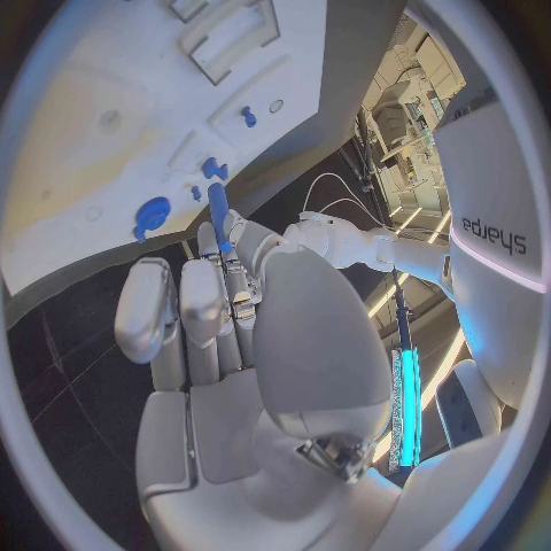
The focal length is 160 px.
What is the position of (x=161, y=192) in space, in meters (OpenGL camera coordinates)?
(-0.166, 0.101, -0.189)

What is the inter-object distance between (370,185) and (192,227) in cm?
75.6

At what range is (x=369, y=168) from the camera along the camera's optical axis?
566 mm

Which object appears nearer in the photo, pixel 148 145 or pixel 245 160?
pixel 148 145

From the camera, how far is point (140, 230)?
0.646 feet

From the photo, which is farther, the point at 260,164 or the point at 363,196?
the point at 363,196

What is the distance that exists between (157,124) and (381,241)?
0.56 meters

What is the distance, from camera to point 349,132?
0.43 meters

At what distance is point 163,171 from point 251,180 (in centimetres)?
27.8

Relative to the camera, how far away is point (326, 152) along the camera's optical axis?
522 millimetres

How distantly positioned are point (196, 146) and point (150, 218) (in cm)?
11.7

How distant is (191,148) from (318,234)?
270mm

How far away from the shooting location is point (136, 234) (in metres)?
0.20

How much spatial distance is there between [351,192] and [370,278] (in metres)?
0.73

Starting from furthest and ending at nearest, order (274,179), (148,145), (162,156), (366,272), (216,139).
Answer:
1. (366,272)
2. (274,179)
3. (216,139)
4. (162,156)
5. (148,145)

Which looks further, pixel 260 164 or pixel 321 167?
pixel 321 167

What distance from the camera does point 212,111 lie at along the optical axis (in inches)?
5.12

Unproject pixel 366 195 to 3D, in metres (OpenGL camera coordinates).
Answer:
(0.463, 0.303, -0.617)

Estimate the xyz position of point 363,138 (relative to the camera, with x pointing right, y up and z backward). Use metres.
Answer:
(0.406, 0.476, -0.498)

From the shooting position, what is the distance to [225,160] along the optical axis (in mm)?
228

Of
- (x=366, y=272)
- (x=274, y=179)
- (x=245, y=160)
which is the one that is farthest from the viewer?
(x=366, y=272)

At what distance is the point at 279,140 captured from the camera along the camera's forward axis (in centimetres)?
27.8

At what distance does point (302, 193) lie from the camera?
0.67 meters
